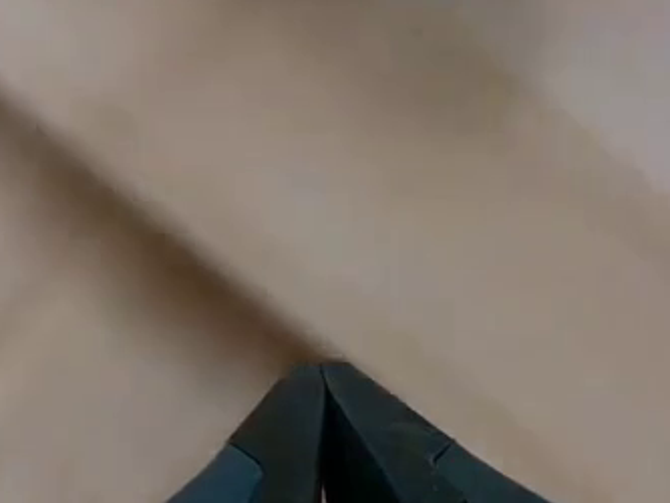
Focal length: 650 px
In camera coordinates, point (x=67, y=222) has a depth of 196mm.
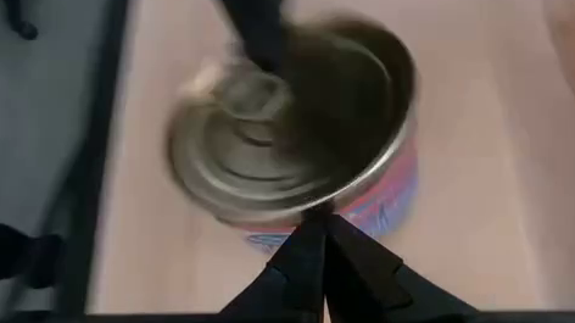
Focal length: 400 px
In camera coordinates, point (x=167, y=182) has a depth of 188mm.
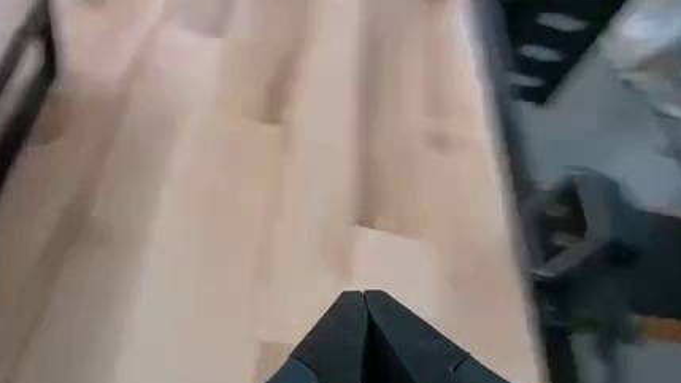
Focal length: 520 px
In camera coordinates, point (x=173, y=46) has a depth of 301mm.
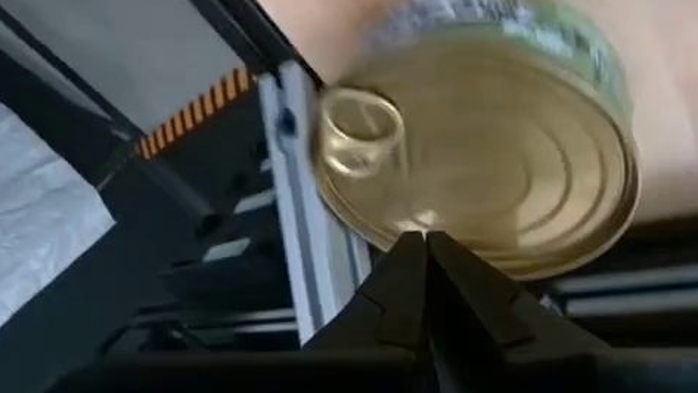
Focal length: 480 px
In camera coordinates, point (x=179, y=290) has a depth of 339mm.
